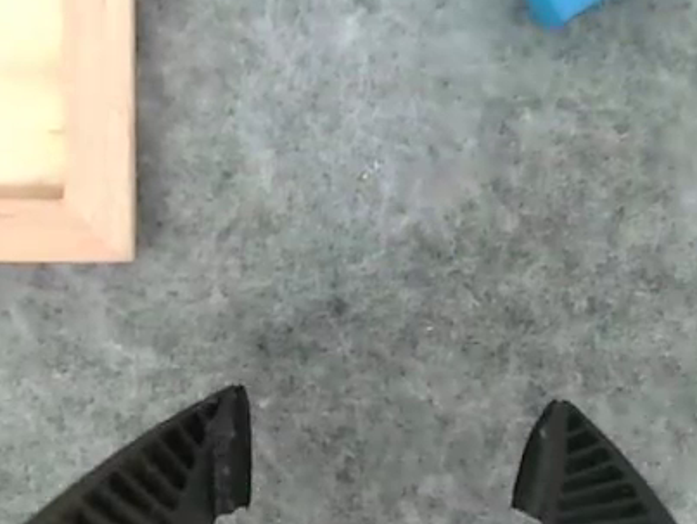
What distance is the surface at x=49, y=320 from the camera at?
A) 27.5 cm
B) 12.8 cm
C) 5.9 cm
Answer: B
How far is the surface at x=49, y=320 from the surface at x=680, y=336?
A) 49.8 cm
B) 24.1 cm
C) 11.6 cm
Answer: C
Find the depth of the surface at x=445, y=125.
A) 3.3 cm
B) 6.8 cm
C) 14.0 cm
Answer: C
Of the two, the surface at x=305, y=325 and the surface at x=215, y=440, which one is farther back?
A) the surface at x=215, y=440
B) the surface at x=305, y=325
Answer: B
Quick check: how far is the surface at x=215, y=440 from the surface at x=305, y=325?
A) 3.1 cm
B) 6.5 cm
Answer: A
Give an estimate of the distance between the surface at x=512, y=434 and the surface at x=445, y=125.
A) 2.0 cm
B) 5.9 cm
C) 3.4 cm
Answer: B
